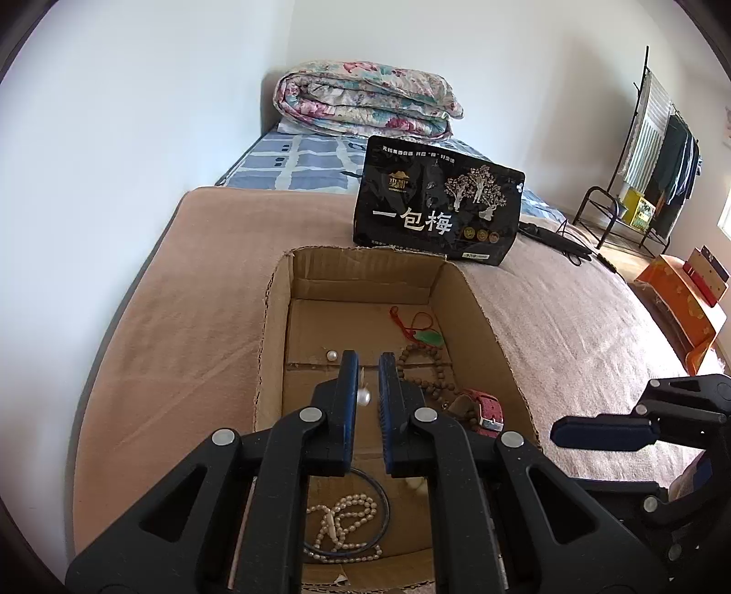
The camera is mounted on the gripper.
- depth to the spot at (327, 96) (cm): 84.3
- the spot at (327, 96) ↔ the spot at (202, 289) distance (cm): 89.8
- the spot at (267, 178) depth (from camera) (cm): 55.6
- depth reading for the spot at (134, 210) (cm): 25.7
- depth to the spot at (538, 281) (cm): 40.1
